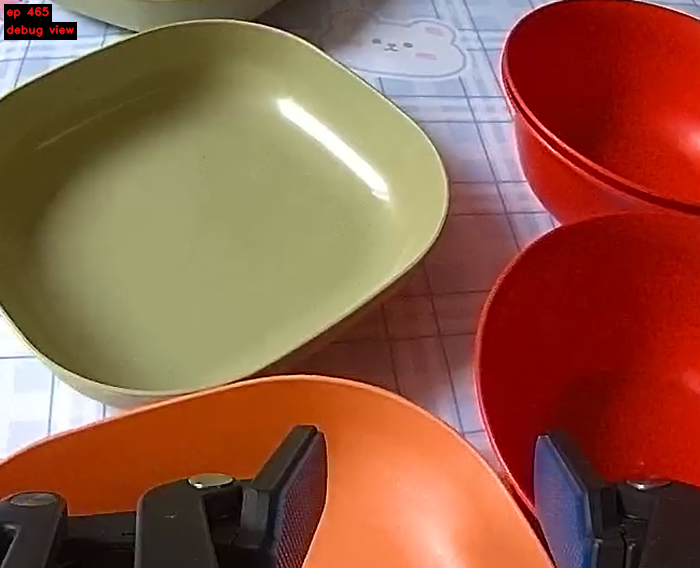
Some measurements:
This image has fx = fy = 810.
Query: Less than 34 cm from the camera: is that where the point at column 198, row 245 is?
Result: yes
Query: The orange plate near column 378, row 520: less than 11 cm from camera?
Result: no
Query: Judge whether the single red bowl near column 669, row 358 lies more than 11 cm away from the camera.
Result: yes
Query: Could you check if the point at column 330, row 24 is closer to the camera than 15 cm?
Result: no
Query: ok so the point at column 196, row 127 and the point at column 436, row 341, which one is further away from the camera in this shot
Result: The farther one is the point at column 196, row 127.
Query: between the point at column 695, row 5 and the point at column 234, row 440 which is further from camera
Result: The point at column 695, row 5 is more distant.
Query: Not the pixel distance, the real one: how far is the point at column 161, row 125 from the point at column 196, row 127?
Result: roughly 1.3 cm
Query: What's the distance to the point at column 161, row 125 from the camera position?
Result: I'd estimate 28.0 cm.
